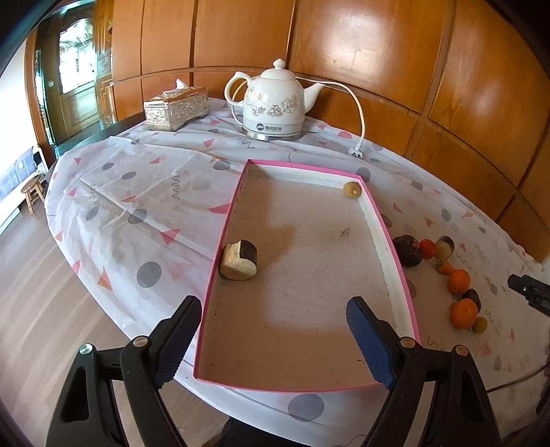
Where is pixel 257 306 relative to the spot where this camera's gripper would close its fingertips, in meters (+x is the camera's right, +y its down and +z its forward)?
(-0.014, 0.026, 0.054)

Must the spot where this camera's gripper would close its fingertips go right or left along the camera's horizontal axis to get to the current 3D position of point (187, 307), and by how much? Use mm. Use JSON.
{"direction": "left", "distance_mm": 42}

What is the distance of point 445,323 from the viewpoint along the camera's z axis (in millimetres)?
187

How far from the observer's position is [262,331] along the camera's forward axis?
0.17 meters

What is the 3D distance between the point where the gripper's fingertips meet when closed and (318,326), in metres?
0.07

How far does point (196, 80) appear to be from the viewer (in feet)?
1.87

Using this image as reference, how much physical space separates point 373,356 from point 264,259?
0.16 metres

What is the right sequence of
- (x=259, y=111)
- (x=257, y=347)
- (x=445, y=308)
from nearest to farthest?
(x=257, y=347) < (x=445, y=308) < (x=259, y=111)

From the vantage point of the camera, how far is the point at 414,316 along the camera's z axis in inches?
6.19

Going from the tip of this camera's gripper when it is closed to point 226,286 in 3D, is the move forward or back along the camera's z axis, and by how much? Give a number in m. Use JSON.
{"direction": "forward", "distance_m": 0.063}

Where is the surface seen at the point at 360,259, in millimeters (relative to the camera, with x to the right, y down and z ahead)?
(103, 23, 235)

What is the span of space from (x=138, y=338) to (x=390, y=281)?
23.3 centimetres

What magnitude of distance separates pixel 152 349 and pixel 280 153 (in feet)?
1.21

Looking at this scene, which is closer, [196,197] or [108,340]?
[108,340]

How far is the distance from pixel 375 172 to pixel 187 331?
40.3 centimetres

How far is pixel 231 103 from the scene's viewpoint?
43.1cm

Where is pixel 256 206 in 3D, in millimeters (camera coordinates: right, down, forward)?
(-23, -44, 276)

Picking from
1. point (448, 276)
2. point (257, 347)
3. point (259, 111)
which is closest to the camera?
point (257, 347)

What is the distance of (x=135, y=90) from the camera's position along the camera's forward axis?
0.70 m

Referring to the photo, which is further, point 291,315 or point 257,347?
point 291,315

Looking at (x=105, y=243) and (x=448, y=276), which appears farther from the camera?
(x=448, y=276)

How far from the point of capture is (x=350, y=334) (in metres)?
0.17

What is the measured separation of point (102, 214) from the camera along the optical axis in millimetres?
240

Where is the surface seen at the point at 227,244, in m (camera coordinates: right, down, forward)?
(-0.043, 0.005, 0.197)

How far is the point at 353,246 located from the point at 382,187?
0.633ft

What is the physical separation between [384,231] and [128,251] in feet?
1.02

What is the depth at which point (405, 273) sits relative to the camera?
23.3 centimetres
